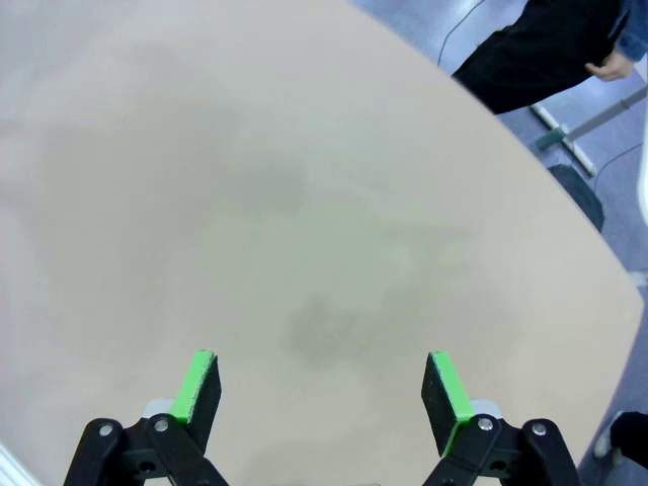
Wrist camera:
Input: camera to the spot at column 483, row 63 distance pls
In cm, please. Digits only.
Output: 87.4
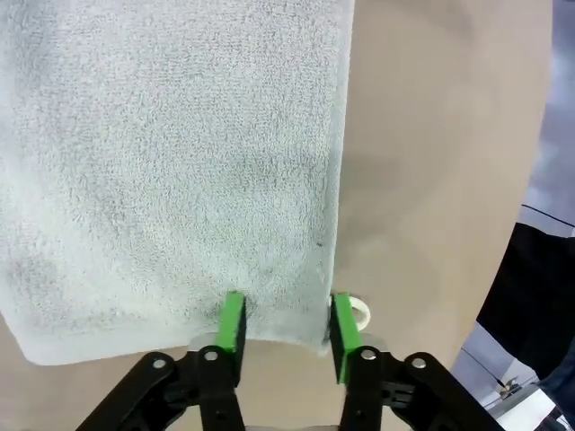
Input: camera to the spot at column 321, row 86 distance pls
In cm, please. Digits only.
Output: 13.4
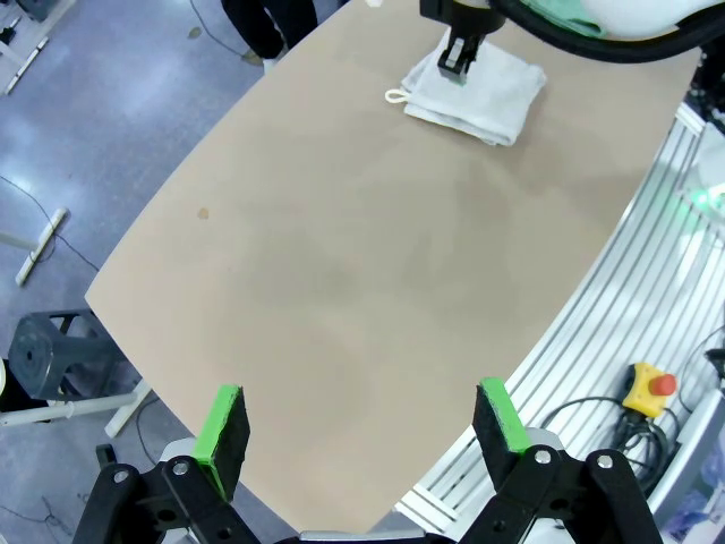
Input: camera to the spot at column 296, row 69 distance pls
In cm, please. Digits only.
Output: 62.8
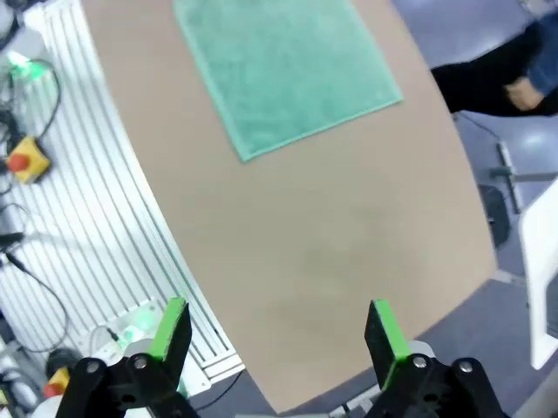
Input: camera to the spot at column 488, row 368 distance pls
In cm, please. Digits only.
Output: 176.7
